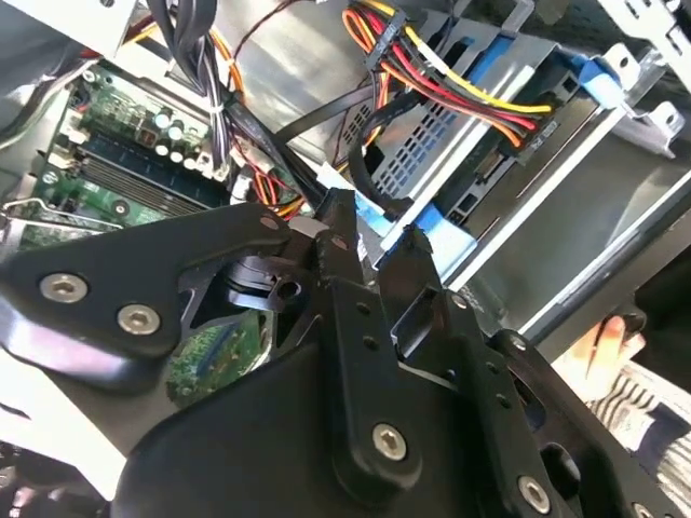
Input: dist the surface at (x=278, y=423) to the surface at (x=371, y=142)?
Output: The Euclidean distance from the surface at (x=278, y=423) to the surface at (x=371, y=142) measures 19.7 centimeters.
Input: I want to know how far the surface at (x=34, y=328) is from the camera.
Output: The distance from the camera to the surface at (x=34, y=328) is 6.0 centimeters.
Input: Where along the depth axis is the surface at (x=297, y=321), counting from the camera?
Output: The estimated depth of the surface at (x=297, y=321) from the camera is 10.7 centimeters.
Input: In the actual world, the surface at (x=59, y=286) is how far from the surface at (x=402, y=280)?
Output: The distance of the surface at (x=59, y=286) from the surface at (x=402, y=280) is about 9.1 centimeters.
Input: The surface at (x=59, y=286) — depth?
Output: Relative to the camera, the surface at (x=59, y=286) sits at a depth of 6.6 centimeters.
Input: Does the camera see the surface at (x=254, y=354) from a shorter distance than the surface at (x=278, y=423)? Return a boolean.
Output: false
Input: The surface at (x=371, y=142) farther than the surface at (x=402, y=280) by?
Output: The depth of the surface at (x=371, y=142) minus the depth of the surface at (x=402, y=280) comes out to 10.7 centimeters.
